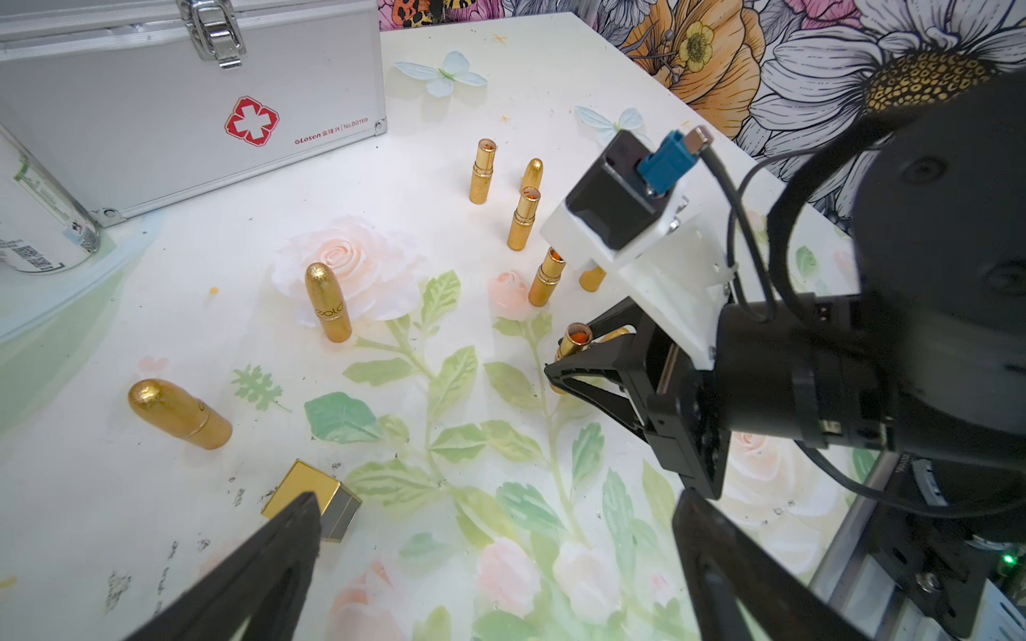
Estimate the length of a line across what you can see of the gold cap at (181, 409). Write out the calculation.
Actual span ≈ 2.1 cm
Opposite edges: (169, 433), (190, 395)
Apparent span = sqrt((190 - 169)^2 + (433 - 395)^2) = 43 px
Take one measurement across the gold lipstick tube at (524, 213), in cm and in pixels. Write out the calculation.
Actual span ≈ 5.7 cm
Opposite edges: (516, 250), (531, 187)
Apparent span = sqrt((531 - 516)^2 + (250 - 187)^2) = 65 px
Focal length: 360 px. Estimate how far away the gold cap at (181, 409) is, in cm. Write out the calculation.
Distance = focal length * actual span / apparent span = 360 * 2.1 / 43 = 17.6 cm
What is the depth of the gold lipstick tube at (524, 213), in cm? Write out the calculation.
Distance = focal length * actual span / apparent span = 360 * 5.7 / 65 = 31.6 cm
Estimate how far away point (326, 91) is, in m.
0.33
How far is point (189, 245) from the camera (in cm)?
28.9
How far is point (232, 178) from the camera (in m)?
0.32
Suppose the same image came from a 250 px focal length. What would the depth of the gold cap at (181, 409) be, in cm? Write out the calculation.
Distance = focal length * actual span / apparent span = 250 * 2.1 / 43 = 12.2 cm
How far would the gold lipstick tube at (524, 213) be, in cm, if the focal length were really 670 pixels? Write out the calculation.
Distance = focal length * actual span / apparent span = 670 * 5.7 / 65 = 58.8 cm
